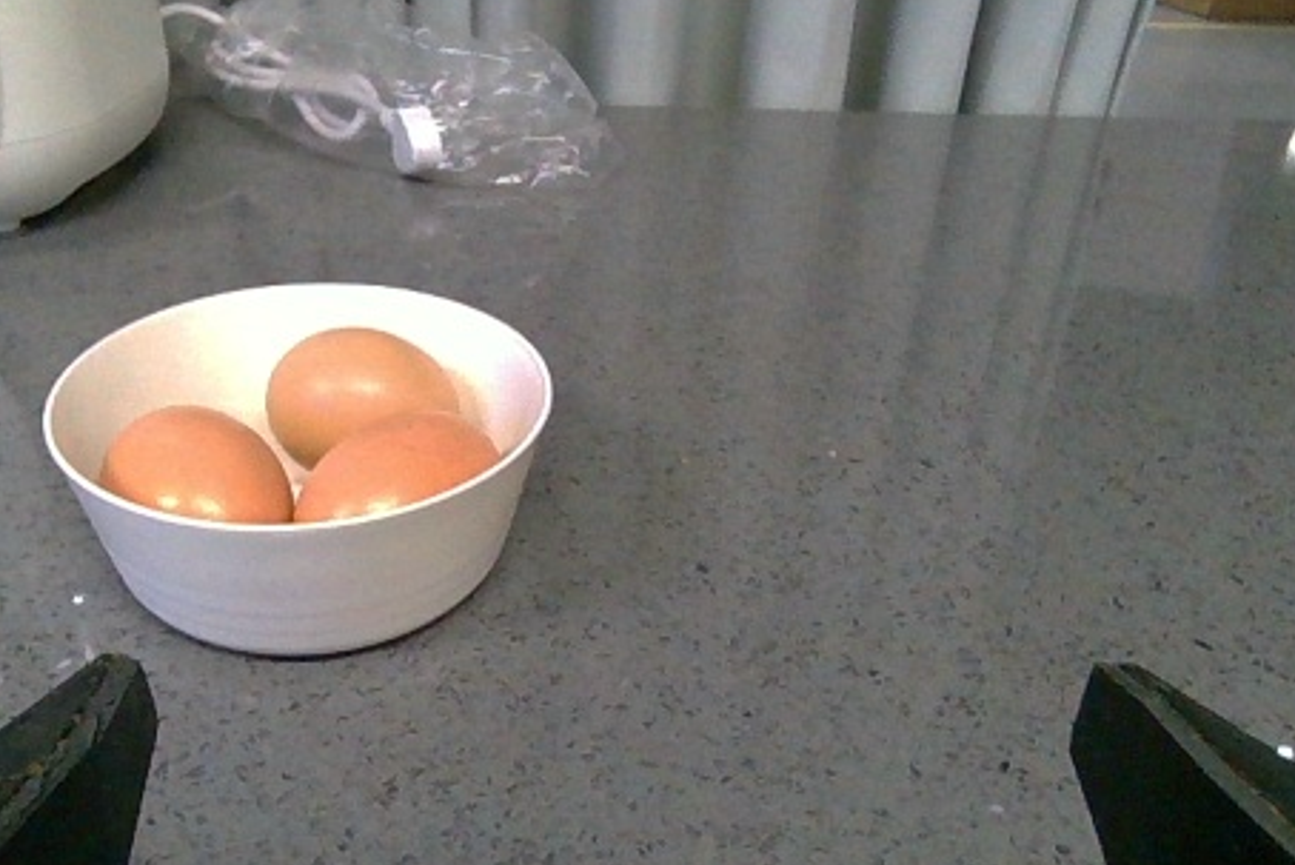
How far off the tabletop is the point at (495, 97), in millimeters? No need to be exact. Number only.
38

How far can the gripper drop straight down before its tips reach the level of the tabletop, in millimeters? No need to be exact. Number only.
107

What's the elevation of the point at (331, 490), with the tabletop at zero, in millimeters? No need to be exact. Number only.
39

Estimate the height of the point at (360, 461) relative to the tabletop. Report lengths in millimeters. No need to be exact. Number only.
43

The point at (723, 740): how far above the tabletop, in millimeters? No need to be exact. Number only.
0

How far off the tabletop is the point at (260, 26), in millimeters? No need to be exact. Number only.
48

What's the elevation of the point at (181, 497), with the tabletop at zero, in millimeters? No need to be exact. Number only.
38

